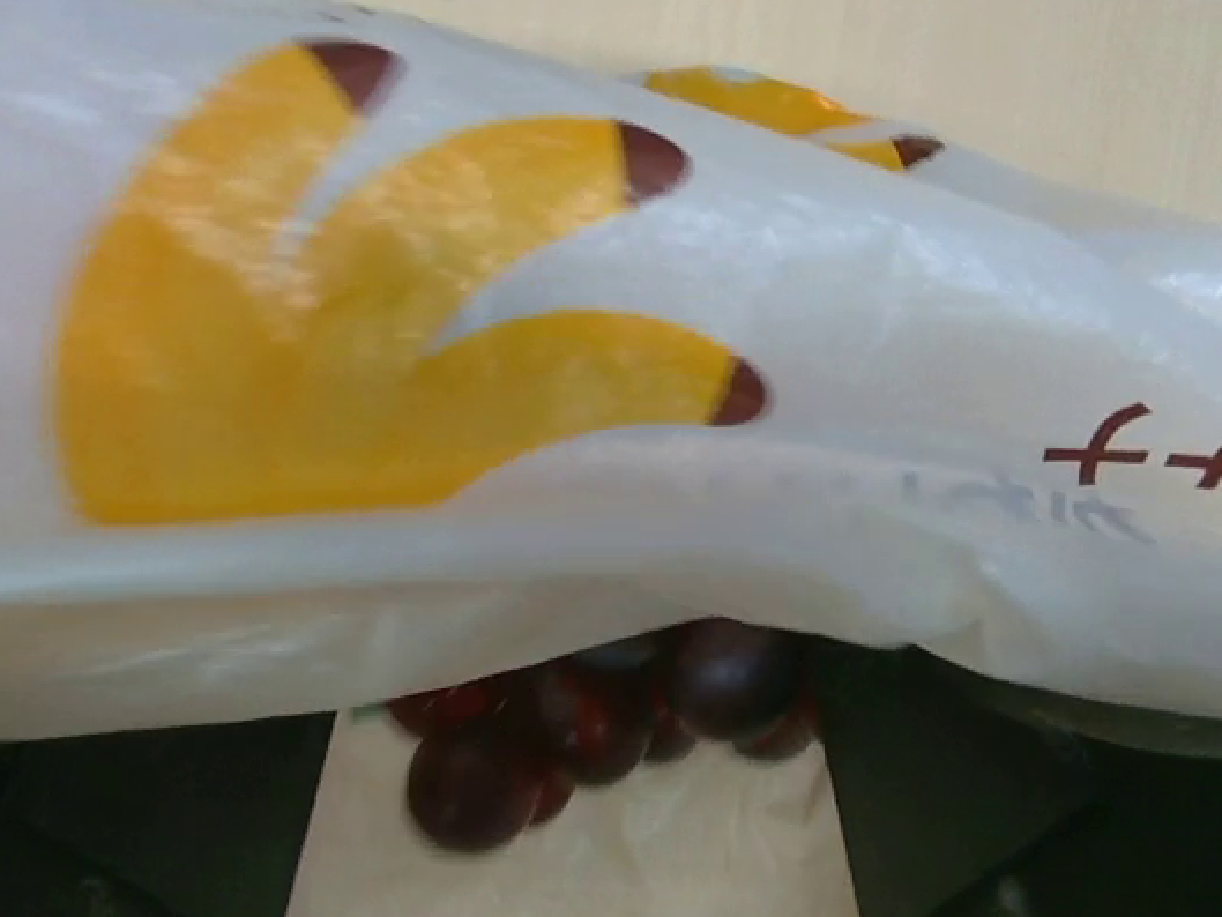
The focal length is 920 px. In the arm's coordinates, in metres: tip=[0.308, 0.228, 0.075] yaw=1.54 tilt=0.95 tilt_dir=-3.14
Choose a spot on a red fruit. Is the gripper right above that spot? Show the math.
Red fruit: pixel (594, 719)
Where the gripper would land: (593, 542)
Error right in the picture ≈ 0.003 m
Error up in the picture ≈ -0.027 m
Picture right, in the arm's axes = (cos(yaw), sin(yaw)) = (cos(1.54), sin(1.54)) = (0.031, 1.000)
Picture up, in the arm's axes = (-sin(yaw), cos(yaw)) = (-1.000, 0.031)
Move = error right × picture right + error up × picture up = 0.003 × (0.031, 1.000) + (-0.027) × (-1.000, 0.031) = (0.027, 0.002) m
New position = tip + move = (0.308, 0.228) + (0.027, 0.002) = (0.335, 0.230) m
Distance to move = √(0.027² + 0.002²) = 0.027 m
Lined up (within 0.02 m)? 0.027 ≥ 0.02, so no
